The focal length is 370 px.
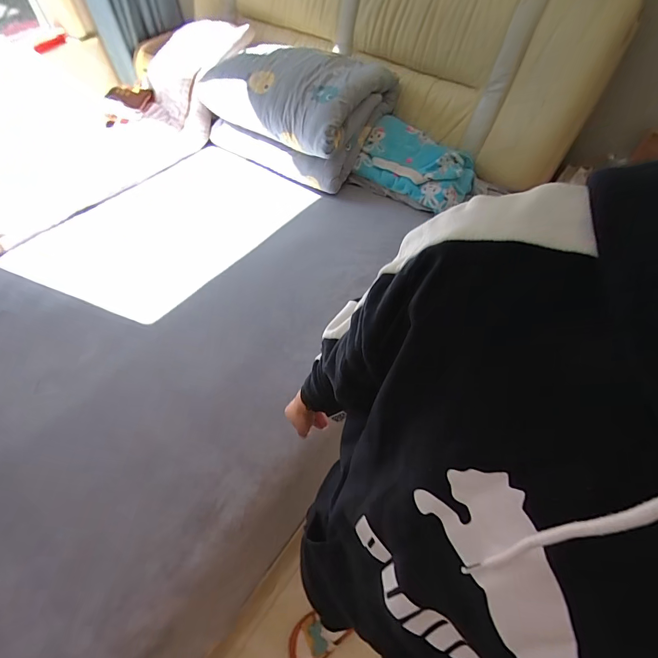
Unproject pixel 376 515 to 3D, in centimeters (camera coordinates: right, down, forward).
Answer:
(4.0, 15.6, 31.1)

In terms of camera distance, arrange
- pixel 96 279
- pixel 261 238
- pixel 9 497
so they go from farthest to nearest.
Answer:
1. pixel 261 238
2. pixel 96 279
3. pixel 9 497

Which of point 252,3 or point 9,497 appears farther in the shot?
point 252,3

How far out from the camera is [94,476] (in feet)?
2.800

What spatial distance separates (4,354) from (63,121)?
129.4 centimetres

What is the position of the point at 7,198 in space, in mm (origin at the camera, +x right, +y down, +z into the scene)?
(-1636, -663, 1890)

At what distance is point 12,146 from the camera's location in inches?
72.11

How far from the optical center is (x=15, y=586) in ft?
2.486

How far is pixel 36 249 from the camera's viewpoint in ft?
4.448

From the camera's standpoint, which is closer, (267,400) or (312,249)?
(267,400)

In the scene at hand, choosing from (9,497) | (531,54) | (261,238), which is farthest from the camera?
(261,238)

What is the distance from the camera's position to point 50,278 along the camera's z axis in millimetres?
1418

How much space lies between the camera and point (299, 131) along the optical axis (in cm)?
127.1

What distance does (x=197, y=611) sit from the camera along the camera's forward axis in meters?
0.825

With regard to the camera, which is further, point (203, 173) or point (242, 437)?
point (203, 173)

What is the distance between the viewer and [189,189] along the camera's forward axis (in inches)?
61.70

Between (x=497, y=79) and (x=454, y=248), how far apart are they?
1.341 metres

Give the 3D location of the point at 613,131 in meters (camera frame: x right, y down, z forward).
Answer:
(1.030, -0.714, 1.345)

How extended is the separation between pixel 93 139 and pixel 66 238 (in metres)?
0.688

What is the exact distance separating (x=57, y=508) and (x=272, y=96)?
1.360m

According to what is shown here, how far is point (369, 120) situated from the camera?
1.377 metres

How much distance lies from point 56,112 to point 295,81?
1273mm

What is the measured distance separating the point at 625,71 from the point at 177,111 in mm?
1747
